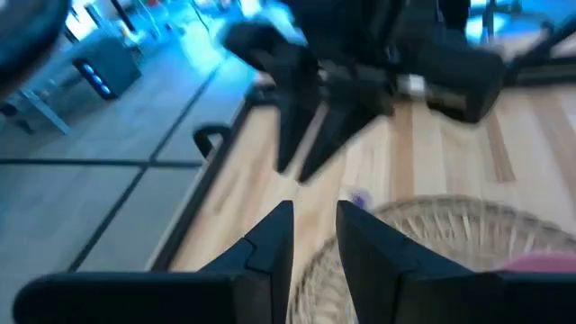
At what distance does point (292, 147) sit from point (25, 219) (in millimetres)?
2877

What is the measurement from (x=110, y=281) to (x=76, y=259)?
222.8cm

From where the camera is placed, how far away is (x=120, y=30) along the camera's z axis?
168.05 inches

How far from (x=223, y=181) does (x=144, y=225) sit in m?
1.49

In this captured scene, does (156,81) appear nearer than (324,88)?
No

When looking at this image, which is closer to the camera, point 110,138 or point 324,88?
point 324,88

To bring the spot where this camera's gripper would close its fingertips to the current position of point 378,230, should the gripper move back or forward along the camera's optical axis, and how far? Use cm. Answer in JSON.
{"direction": "back", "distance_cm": 3.1}

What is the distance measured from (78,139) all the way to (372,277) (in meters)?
3.56

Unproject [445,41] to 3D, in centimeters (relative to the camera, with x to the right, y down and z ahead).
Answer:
(8.0, -6.3, 14.8)

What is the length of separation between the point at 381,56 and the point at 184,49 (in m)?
4.14

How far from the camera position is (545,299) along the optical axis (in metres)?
0.04

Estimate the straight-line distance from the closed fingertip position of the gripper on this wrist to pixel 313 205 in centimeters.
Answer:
37.1

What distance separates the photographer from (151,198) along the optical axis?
6.435 feet

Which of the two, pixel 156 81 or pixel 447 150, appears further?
pixel 156 81

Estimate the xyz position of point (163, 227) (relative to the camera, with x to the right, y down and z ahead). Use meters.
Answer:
(-0.763, 0.377, 1.751)

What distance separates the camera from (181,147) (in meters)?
2.28

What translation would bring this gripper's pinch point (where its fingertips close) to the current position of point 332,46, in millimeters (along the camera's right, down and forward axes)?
(17, -94, 73)

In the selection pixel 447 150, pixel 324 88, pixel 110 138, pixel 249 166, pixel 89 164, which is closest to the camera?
pixel 324 88

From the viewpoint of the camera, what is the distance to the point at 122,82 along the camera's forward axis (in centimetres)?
334.6

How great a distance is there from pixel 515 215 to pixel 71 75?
4257 millimetres

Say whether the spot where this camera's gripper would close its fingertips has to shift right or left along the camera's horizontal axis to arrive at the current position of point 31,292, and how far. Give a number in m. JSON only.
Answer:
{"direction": "left", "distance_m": 0.042}

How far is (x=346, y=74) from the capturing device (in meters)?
0.19

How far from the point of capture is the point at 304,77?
0.21 metres

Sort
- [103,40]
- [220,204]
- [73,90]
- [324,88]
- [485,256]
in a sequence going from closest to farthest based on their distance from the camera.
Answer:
[324,88]
[485,256]
[220,204]
[103,40]
[73,90]

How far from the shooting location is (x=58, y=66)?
3.02 meters

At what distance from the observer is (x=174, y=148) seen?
2303 millimetres

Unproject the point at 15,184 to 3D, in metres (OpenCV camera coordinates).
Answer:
(-2.496, 0.175, 2.625)
